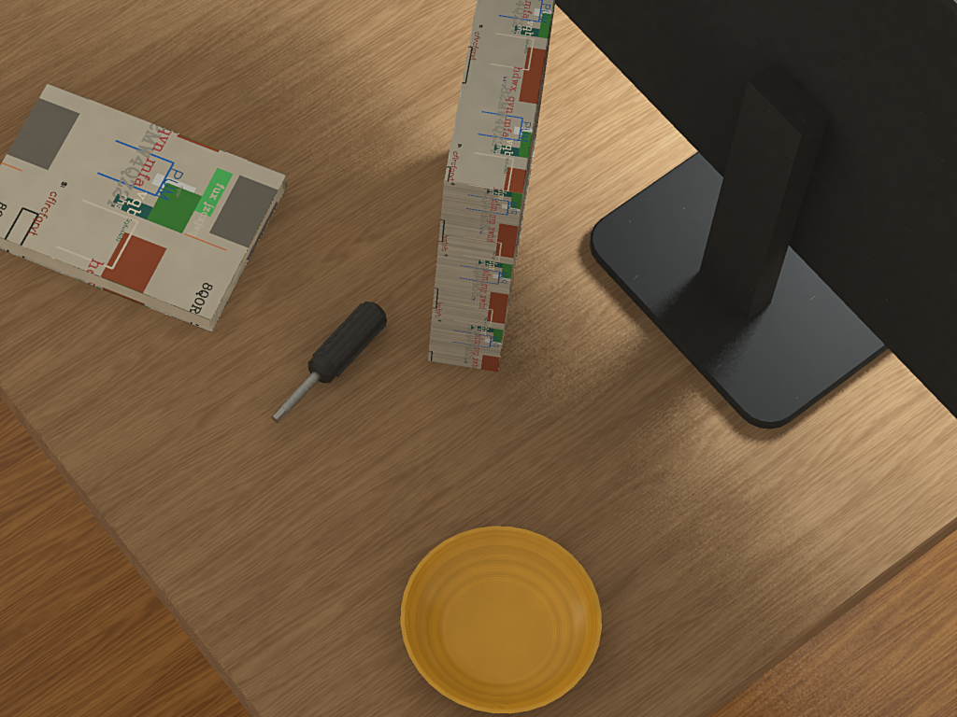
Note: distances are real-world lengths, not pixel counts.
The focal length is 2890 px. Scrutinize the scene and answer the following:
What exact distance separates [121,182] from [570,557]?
0.460 m

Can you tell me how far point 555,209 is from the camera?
2258mm

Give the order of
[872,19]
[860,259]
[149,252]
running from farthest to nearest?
[149,252] > [860,259] > [872,19]

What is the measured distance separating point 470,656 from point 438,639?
1.03 inches

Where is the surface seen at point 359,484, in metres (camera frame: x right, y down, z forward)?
(-0.088, 0.093, 2.140)

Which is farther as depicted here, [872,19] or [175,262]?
[175,262]

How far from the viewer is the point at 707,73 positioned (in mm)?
2092

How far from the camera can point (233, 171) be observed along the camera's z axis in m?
2.234

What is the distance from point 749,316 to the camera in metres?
2.206

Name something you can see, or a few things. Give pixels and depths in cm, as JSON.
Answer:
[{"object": "bowl", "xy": [501, 619], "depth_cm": 209.3}, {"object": "book", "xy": [133, 206], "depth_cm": 221.4}]

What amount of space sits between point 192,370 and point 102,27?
1.041 ft

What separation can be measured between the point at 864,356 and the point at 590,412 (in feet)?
0.706

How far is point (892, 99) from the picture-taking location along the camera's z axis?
190.1 centimetres

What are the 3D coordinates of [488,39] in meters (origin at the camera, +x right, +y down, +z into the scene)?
(0.007, -0.222, 2.007)

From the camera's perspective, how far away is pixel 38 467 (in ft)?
9.729

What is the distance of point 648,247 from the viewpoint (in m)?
2.235

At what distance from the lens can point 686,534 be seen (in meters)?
2.137

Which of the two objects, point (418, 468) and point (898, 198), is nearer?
point (898, 198)
